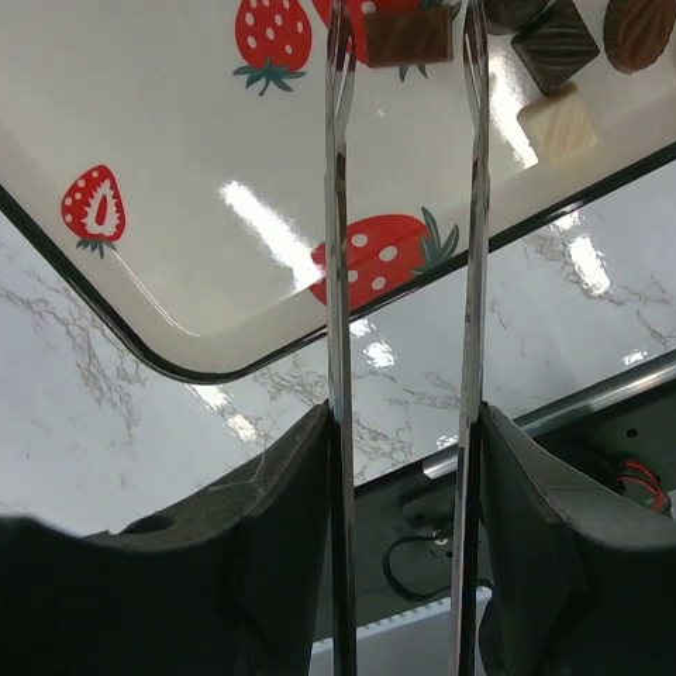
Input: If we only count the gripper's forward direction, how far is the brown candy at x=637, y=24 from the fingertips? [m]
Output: About 0.143 meters
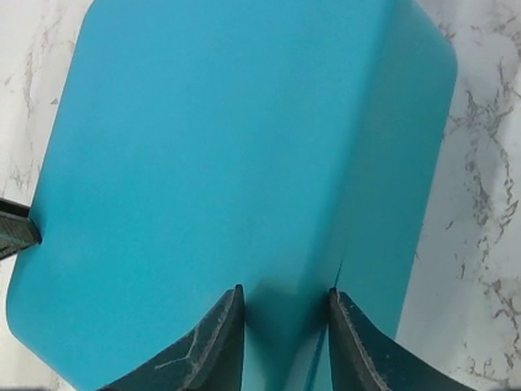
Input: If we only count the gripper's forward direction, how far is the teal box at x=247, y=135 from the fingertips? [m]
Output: About 0.057 meters
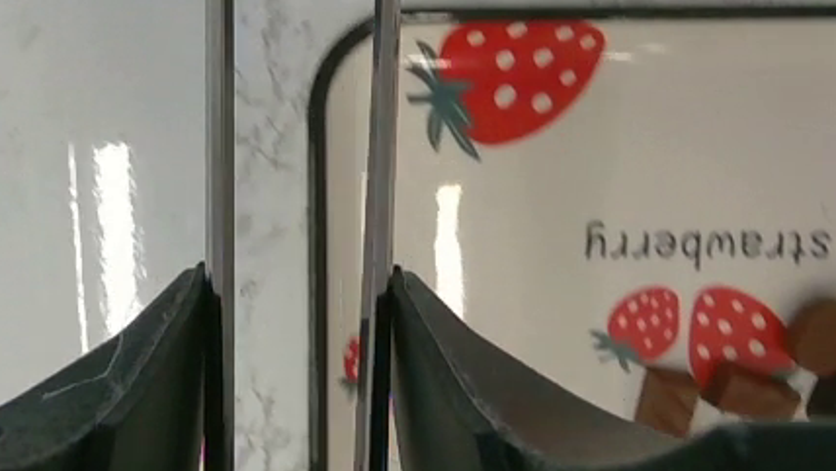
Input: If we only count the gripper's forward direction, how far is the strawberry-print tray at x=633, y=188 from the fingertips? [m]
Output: About 0.137 meters
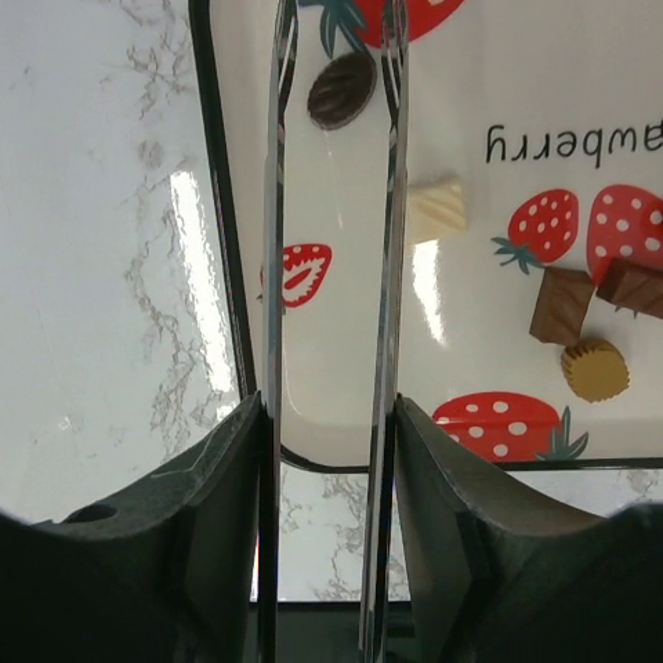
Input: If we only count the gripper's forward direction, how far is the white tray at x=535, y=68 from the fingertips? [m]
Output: About 0.156 meters
